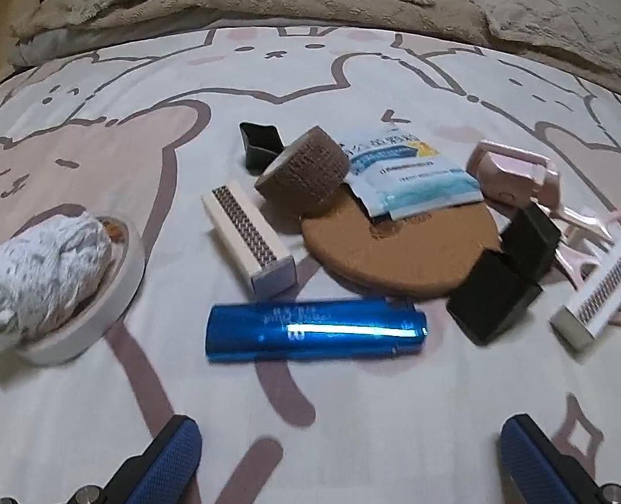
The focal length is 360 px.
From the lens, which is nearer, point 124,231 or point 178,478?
point 178,478

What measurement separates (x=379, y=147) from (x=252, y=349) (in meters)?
0.136

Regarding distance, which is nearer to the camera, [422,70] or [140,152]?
[140,152]

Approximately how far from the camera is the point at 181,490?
0.269 ft

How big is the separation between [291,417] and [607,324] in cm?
15.5

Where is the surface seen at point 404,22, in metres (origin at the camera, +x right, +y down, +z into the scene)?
(0.144, -0.406, 0.512)

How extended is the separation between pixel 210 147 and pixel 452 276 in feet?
0.580

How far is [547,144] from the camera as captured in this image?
9.95 inches

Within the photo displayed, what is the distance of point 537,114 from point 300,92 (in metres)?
0.240

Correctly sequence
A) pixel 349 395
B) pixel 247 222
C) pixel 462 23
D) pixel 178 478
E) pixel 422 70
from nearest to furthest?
pixel 178 478 → pixel 349 395 → pixel 247 222 → pixel 422 70 → pixel 462 23

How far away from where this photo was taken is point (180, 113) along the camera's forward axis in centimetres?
27.5

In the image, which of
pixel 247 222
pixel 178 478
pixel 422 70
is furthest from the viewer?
pixel 422 70

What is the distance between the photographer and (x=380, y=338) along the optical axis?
0.120 meters

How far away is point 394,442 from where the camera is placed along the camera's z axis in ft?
0.327

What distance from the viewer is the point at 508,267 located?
0.120 metres

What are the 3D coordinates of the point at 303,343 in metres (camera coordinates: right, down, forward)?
(-0.003, 0.032, 0.121)

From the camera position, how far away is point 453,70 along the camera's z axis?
0.357 meters

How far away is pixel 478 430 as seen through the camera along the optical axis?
0.327 feet

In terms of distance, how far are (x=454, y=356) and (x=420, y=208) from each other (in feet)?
0.245

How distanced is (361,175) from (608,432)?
0.544 ft

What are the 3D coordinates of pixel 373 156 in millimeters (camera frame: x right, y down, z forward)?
(33, -53, 190)

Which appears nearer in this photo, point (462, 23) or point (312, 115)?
point (312, 115)

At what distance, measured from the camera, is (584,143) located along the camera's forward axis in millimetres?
273
